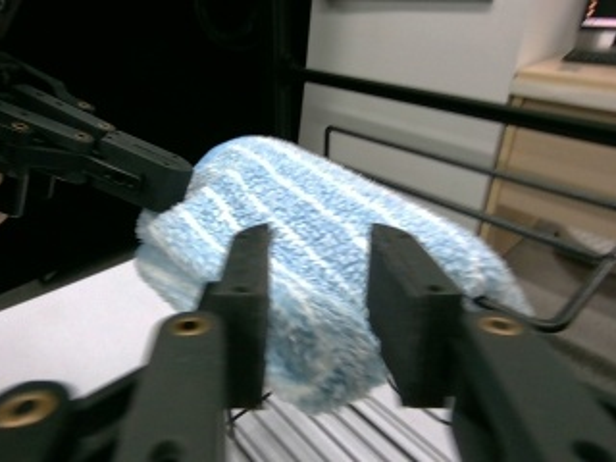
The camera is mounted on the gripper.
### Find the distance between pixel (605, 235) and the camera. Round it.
1.24 metres

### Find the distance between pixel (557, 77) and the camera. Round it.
1.16 metres

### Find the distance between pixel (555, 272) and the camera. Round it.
1.64 metres

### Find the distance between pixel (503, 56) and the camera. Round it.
1.22 metres

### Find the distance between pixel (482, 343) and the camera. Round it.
0.07 metres

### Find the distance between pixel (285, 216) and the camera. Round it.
0.16 metres

